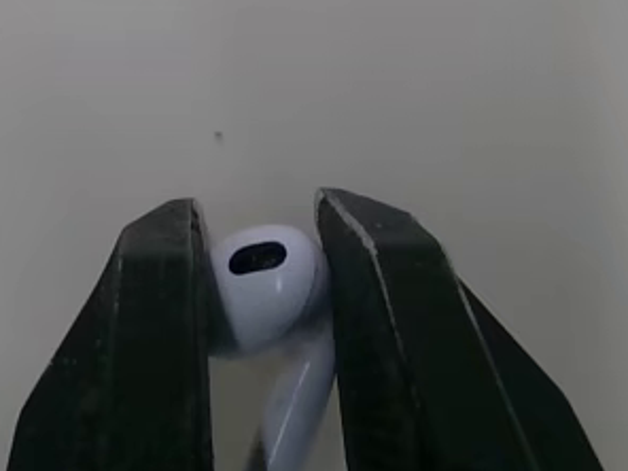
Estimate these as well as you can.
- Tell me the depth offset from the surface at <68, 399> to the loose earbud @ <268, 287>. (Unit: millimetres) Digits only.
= 23
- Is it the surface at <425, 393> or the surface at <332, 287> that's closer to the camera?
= surface at <425, 393>
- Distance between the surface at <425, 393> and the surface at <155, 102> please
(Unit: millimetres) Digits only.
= 62
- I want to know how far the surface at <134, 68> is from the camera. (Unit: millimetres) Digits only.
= 112
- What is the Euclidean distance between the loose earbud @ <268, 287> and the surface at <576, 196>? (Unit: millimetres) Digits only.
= 53
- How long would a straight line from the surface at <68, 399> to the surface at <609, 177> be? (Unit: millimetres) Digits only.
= 85
